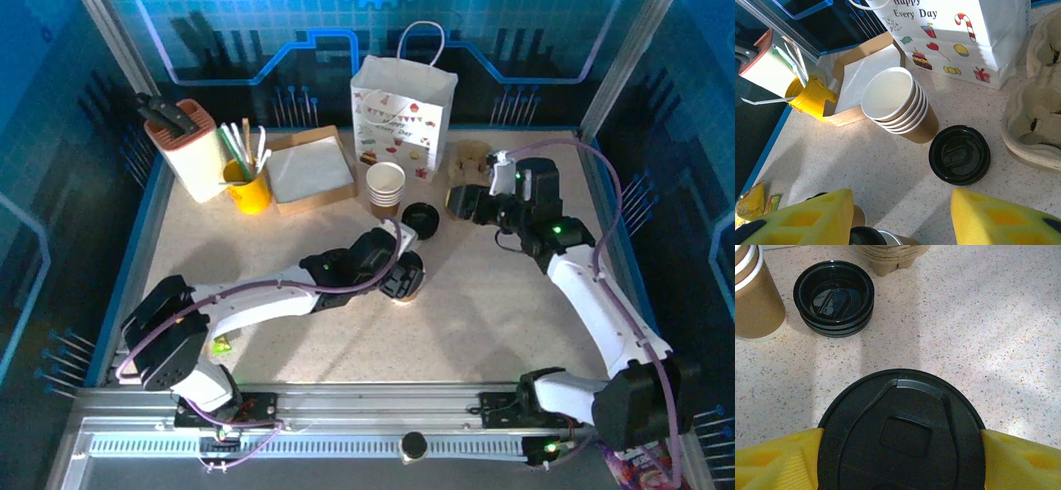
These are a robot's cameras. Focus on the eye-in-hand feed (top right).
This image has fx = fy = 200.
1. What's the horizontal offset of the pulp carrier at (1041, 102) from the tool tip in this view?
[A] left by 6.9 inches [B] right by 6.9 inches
B
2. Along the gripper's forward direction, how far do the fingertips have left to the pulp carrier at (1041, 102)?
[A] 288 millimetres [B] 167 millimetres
B
